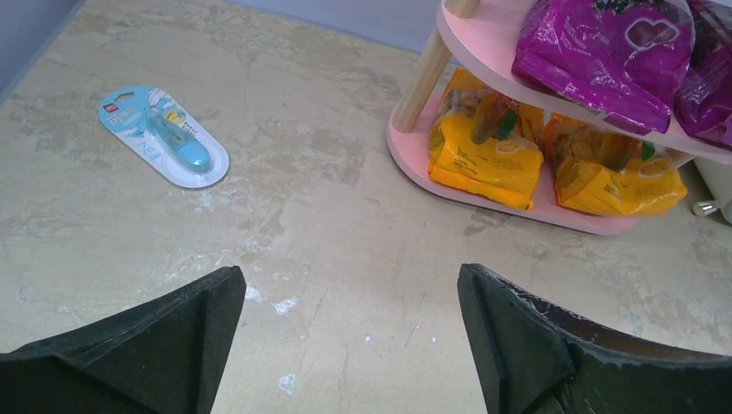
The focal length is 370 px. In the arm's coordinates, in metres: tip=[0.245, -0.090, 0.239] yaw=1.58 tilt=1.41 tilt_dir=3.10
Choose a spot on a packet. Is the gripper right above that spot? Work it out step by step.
Packet: pixel (486, 161)
Spot straight below the gripper: (297, 371)
Gap right in the picture ≈ 0.190 m
Gap up in the picture ≈ 0.225 m
Picture right, in the arm's axes = (cos(yaw), sin(yaw)) = (cos(1.58), sin(1.58)) = (-0.009, 1.000)
Picture up, in the arm's axes = (-sin(yaw), cos(yaw)) = (-1.000, -0.009)
Move = gap right × picture right + gap up × picture up = 0.190 × (-0.009, 1.000) + 0.225 × (-1.000, -0.009) = (-0.227, 0.188) m
Target = tip + move = (0.245, -0.090) + (-0.227, 0.188) = (0.018, 0.098) m
Distance to move = √((-0.227)² + 0.188²) = 0.295 m
Lined up (within 0.02 m)? 0.295 ≥ 0.02, so no
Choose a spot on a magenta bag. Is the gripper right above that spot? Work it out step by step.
Magenta bag: pixel (603, 49)
Spot straight below the gripper: (297, 371)
Gap right in the picture ≈ 0.197 m
Gap up in the picture ≈ 0.205 m
Picture right, in the arm's axes = (cos(yaw), sin(yaw)) = (cos(1.58), sin(1.58)) = (-0.009, 1.000)
Picture up, in the arm's axes = (-sin(yaw), cos(yaw)) = (-1.000, -0.009)
Move = gap right × picture right + gap up × picture up = 0.197 × (-0.009, 1.000) + 0.205 × (-1.000, -0.009) = (-0.207, 0.195) m
Target = tip + move = (0.245, -0.090) + (-0.207, 0.195) = (0.038, 0.105) m
Distance to move = √((-0.207)² + 0.195²) = 0.284 m
Lined up (within 0.02 m)? 0.284 ≥ 0.02, so no
